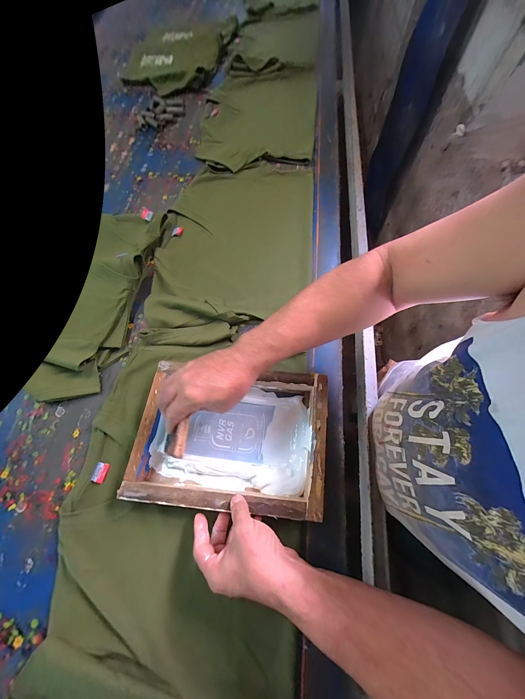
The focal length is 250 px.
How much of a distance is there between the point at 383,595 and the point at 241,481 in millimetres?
225

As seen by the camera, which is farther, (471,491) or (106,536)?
(106,536)

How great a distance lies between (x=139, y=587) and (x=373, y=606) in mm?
317

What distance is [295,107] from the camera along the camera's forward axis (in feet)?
3.108

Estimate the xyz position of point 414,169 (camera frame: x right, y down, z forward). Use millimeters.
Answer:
(708, -841, 1163)

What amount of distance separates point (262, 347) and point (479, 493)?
262mm

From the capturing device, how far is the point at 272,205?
0.678m

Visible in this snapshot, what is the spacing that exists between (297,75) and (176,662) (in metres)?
1.516

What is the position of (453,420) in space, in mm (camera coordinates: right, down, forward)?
(196, 73, 256)

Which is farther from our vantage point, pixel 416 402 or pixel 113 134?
pixel 113 134

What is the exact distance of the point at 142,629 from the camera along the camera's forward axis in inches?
13.41

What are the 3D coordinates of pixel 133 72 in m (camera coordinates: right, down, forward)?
(-0.519, -1.110, 1.001)

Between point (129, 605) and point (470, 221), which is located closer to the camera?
point (470, 221)

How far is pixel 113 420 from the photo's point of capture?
0.450 metres

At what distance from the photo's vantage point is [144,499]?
1.224 ft

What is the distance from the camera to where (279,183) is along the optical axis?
2.275 ft

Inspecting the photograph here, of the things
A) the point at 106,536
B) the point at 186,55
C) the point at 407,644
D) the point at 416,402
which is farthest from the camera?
the point at 186,55

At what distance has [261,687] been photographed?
1.037 ft

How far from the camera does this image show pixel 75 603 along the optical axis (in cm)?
35.1

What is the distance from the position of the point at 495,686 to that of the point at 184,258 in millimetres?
745

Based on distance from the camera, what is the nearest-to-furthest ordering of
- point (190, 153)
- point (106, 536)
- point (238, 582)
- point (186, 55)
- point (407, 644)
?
point (407, 644)
point (238, 582)
point (106, 536)
point (190, 153)
point (186, 55)

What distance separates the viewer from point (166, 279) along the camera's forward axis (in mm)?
569

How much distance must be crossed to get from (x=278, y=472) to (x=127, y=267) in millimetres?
502
